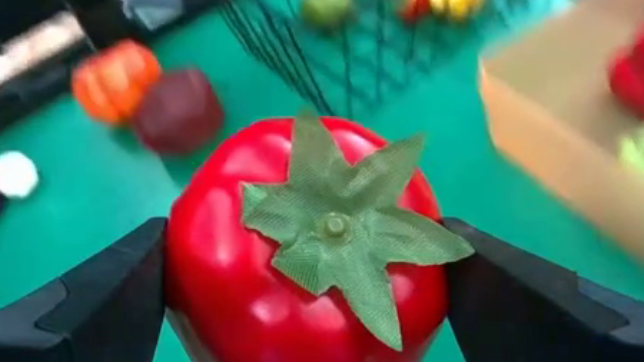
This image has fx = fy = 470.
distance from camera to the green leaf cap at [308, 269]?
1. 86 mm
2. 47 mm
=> 1
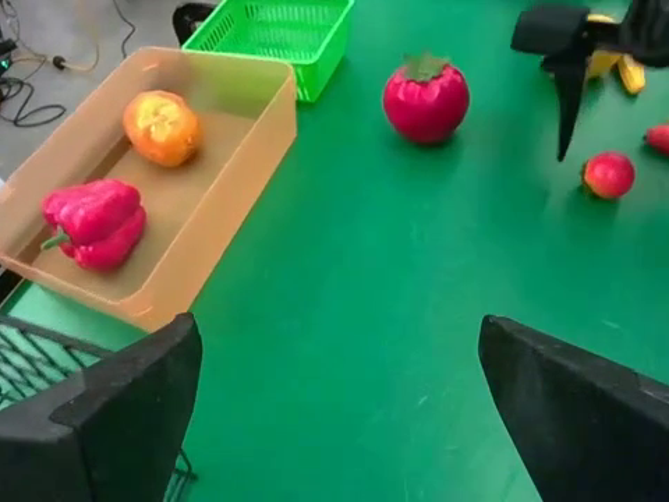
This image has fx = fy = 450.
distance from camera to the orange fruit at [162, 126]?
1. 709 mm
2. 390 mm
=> 2
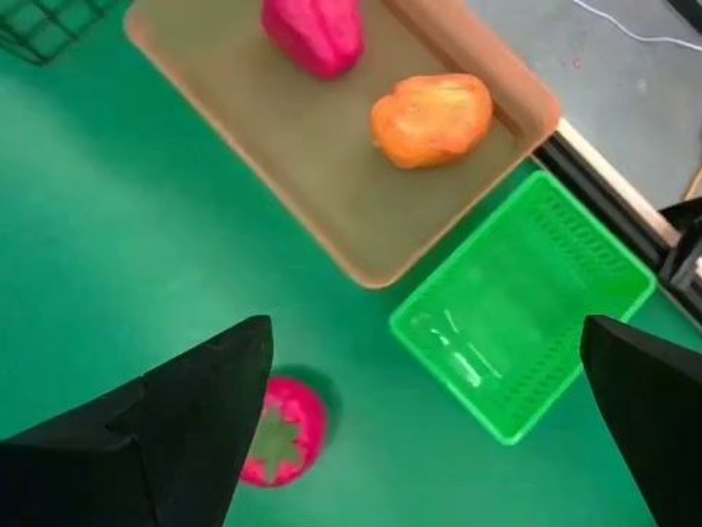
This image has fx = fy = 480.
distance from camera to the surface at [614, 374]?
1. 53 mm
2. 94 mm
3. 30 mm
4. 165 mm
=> 2
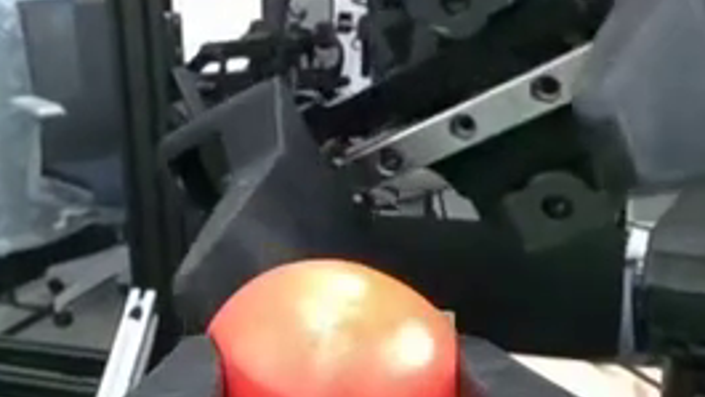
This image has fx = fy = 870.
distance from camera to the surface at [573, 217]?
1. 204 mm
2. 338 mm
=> 1
